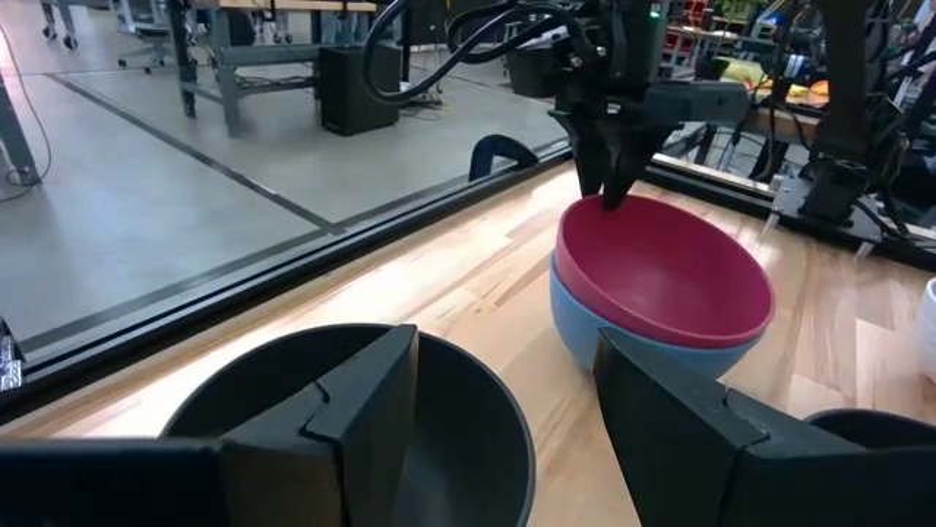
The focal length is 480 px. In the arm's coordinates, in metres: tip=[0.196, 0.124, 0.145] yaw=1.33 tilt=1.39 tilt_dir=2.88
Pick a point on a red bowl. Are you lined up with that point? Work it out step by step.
Red bowl: pixel (658, 271)
Spot straight below the gripper: below the image
Gap right in the image ≈ 0.151 m
Gap up in the image ≈ 0.240 m
Image right, in the arm's axes = (cos(yaw), sin(yaw)) = (cos(1.33), sin(1.33)) = (0.238, 0.971)
Image up, in the arm's axes = (-sin(yaw), cos(yaw)) = (-0.971, 0.238)
Move = gap right × image right + gap up × image up = 0.151 × (0.238, 0.971) + 0.240 × (-0.971, 0.238) = (-0.197, 0.204) m
New position = tip + move = (0.196, 0.124) + (-0.197, 0.204) = (-0.001, 0.328) m
Length of the move = √((-0.197)² + 0.204²) = 0.284 m
Lined up (within 0.02 m)? 0.284 ≥ 0.02, so no
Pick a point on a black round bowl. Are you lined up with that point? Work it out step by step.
Black round bowl: pixel (470, 466)
Spot straight below the gripper: below the image
Gap right in the image ≈ 0.004 m
Gap up in the image ≈ 0.075 m
Image right, in the arm's axes = (cos(yaw), sin(yaw)) = (cos(1.33), sin(1.33)) = (0.238, 0.971)
Image up, in the arm's axes = (-sin(yaw), cos(yaw)) = (-0.971, 0.238)
Move = gap right × image right + gap up × image up = 0.004 × (0.238, 0.971) + 0.075 × (-0.971, 0.238) = (-0.072, 0.022) m
New position = tip + move = (0.196, 0.124) + (-0.072, 0.022) = (0.124, 0.146) m
Length of the move = √((-0.072)² + 0.022²) = 0.075 m
Lined up (within 0.02 m)? 0.075 ≥ 0.02, so no
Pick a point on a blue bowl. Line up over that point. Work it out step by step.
Blue bowl: pixel (576, 322)
Spot straight below the gripper: below the image
Gap right in the image ≈ 0.071 m
Gap up in the image ≈ 0.168 m
Image right, in the arm's axes = (cos(yaw), sin(yaw)) = (cos(1.33), sin(1.33)) = (0.238, 0.971)
Image up, in the arm's axes = (-sin(yaw), cos(yaw)) = (-0.971, 0.238)
Move = gap right × image right + gap up × image up = 0.071 × (0.238, 0.971) + 0.168 × (-0.971, 0.238) = (-0.146, 0.109) m
New position = tip + move = (0.196, 0.124) + (-0.146, 0.109) = (0.050, 0.233) m
Length of the move = √((-0.146)² + 0.109²) = 0.182 m
Already lined up (within 0.02 m)? 0.182 ≥ 0.02, so no
